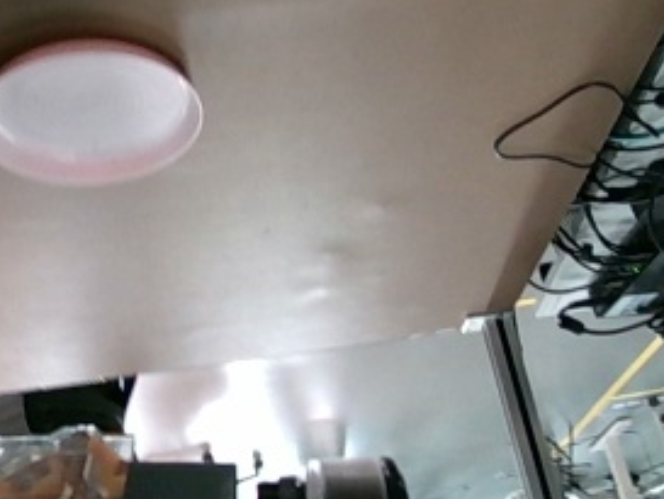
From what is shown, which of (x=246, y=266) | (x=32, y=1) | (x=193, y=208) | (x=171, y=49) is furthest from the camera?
(x=246, y=266)

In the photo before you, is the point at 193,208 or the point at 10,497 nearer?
the point at 10,497

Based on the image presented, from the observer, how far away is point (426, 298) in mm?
1306

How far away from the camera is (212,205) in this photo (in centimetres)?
96.2

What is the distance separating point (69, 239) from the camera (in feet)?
3.185

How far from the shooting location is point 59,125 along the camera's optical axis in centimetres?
77.1

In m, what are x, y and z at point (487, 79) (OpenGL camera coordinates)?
(0.137, 0.152, -0.848)

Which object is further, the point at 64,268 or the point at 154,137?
the point at 64,268

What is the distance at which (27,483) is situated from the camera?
0.135m

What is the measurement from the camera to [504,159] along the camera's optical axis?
38.92 inches

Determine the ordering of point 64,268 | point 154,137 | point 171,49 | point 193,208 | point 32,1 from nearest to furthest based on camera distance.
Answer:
point 32,1 < point 171,49 < point 154,137 < point 193,208 < point 64,268

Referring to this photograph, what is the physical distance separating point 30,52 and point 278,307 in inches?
24.32

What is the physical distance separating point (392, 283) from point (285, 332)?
0.615 feet

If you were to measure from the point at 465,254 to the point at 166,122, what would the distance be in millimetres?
519

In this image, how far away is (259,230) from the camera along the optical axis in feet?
3.388

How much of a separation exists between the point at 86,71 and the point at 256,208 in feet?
1.008

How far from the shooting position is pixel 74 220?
0.940 m

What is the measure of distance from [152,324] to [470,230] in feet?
1.407

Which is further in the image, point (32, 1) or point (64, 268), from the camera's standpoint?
point (64, 268)

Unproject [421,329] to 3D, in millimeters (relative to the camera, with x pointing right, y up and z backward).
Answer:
(130, -117, -1420)

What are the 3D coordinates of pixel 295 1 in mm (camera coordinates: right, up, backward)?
(-28, 187, -701)

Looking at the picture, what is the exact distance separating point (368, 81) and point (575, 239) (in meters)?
0.493

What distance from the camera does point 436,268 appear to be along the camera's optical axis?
1.223 meters
